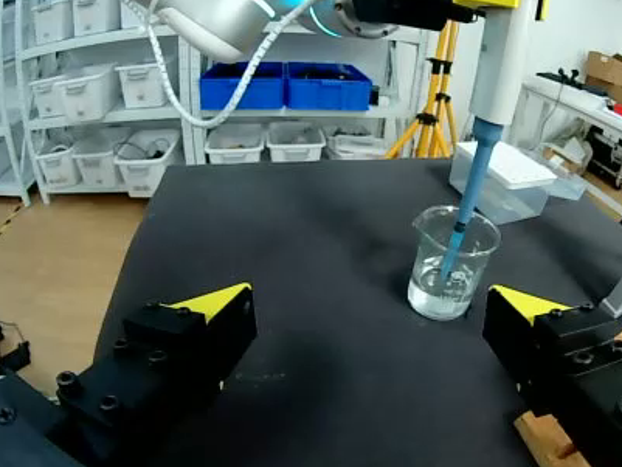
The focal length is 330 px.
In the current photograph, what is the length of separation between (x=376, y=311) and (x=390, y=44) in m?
2.03

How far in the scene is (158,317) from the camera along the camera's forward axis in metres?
0.08

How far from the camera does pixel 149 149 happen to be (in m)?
1.68

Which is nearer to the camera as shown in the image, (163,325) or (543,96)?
(163,325)

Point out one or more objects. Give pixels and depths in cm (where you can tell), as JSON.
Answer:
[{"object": "pipette", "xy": [498, 30], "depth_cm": 14.0}, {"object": "beaker", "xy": [459, 269]}]

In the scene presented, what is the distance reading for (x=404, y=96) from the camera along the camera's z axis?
5.978 ft

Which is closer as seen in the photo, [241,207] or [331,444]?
[331,444]

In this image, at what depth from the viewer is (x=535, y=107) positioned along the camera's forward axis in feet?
7.07

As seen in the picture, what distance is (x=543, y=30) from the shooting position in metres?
1.82

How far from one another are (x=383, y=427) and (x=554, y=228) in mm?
358

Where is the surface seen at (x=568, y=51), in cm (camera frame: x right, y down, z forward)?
(231.6, -159.2, 194.2)

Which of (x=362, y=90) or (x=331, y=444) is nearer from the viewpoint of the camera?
(x=331, y=444)

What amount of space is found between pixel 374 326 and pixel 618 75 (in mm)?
3403

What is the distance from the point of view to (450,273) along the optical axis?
228 millimetres

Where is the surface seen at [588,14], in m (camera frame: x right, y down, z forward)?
(2.555, -1.977, 1.695)

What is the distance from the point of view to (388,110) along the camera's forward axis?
5.279 ft

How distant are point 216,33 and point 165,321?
31.7cm

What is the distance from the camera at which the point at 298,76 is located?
1.71 meters
